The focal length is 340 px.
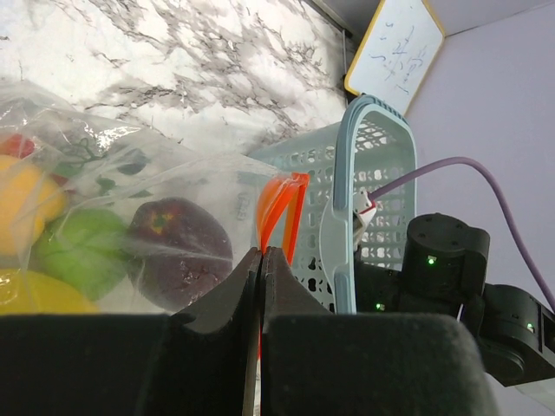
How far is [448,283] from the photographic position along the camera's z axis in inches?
12.01

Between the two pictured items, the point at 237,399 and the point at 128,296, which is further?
the point at 128,296

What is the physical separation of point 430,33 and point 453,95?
14.9 centimetres

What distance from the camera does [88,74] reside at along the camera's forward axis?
11.69 inches

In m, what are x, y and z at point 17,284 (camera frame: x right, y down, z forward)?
(-0.169, 0.046, 0.217)

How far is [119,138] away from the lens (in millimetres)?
308

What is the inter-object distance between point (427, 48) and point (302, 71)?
369mm

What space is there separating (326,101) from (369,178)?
0.200 metres

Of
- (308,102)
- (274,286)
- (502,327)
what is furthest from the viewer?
(308,102)

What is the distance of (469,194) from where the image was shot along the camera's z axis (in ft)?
2.483

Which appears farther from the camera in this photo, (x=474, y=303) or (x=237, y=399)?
(x=474, y=303)

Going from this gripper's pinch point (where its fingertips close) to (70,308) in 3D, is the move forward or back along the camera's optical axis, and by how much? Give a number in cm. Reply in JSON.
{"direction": "forward", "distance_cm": 8.0}

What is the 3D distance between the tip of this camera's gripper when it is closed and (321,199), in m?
0.198

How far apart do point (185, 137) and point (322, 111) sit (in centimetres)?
30.4

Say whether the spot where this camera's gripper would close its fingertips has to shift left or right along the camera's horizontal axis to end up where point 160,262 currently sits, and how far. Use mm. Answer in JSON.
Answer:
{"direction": "left", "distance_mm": 82}

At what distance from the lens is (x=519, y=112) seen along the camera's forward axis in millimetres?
700

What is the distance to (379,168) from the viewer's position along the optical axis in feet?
1.583

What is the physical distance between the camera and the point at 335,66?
2.118ft

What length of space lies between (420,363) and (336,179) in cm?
29.8

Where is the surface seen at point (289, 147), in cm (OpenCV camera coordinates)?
(1.0, -7.4, 39.1)

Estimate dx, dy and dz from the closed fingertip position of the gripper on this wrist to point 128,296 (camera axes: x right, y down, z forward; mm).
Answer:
(-106, 44, 103)

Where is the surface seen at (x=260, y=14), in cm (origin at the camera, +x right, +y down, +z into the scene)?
(-2.9, -28.4, 48.3)

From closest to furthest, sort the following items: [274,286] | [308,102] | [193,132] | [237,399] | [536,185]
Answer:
[237,399] → [274,286] → [193,132] → [308,102] → [536,185]

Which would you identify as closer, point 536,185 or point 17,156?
point 17,156

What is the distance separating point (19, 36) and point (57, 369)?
32.9cm

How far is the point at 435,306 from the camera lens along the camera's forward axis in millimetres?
318

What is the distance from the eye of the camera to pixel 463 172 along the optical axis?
2.509 ft
